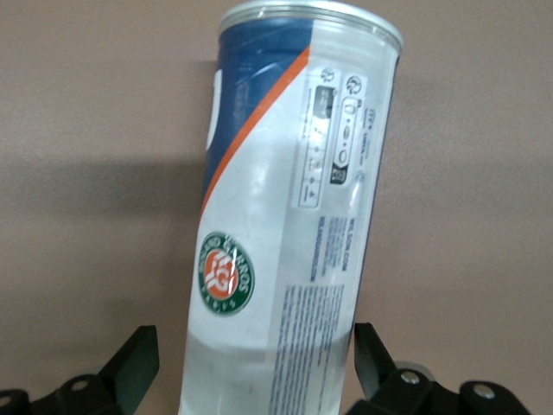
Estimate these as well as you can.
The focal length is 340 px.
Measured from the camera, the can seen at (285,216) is 11.1cm away.
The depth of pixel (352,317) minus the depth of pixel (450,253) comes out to -5.6cm.
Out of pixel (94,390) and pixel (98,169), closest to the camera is pixel (94,390).
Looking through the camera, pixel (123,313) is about 18.6cm away.
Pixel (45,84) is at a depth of 16.9cm.
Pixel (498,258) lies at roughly 19.2cm from the camera.
